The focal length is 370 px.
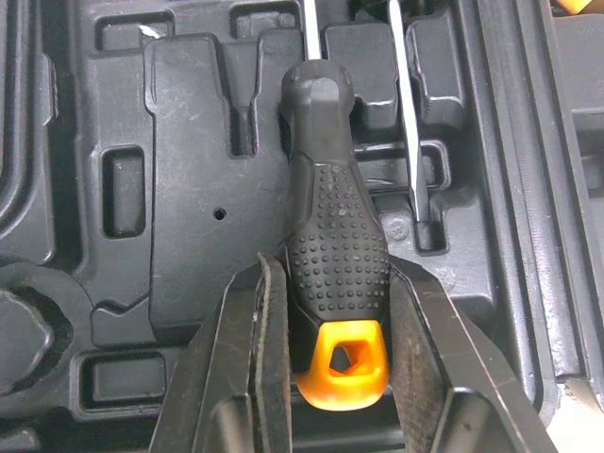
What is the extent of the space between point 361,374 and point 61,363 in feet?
0.31

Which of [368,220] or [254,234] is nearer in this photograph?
[368,220]

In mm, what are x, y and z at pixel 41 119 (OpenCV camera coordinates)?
(-80, -34, 114)

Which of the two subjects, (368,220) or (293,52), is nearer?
(368,220)

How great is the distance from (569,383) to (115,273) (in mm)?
134

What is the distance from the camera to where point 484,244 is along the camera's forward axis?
0.348 feet

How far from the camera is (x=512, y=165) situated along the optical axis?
104 millimetres

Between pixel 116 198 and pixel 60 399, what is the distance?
0.211ft

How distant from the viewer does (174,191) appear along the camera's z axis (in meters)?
0.11

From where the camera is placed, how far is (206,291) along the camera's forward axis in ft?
0.35

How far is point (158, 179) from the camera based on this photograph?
0.365ft

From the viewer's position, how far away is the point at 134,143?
12.6 cm

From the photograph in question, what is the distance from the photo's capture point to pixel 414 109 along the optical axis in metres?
0.12

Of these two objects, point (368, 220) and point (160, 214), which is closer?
point (368, 220)

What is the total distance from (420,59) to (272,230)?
71 millimetres

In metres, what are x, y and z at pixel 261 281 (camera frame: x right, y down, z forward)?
(-0.008, 0.011, 0.074)

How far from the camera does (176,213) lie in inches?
4.34

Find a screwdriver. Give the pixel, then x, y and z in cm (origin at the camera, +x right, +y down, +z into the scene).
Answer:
(334, 226), at (0.7, 0.0, 8.0)
